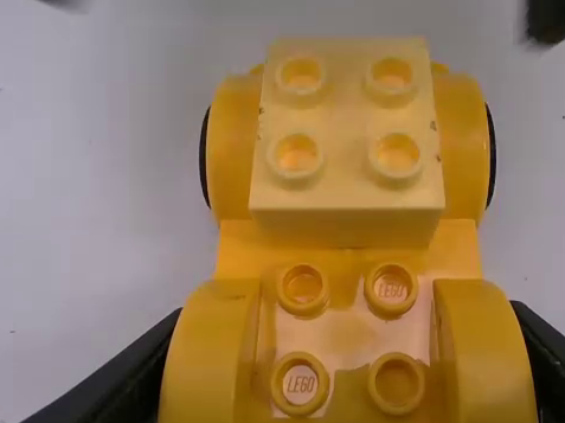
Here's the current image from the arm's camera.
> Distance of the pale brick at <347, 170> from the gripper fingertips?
Approx. 3.8 cm
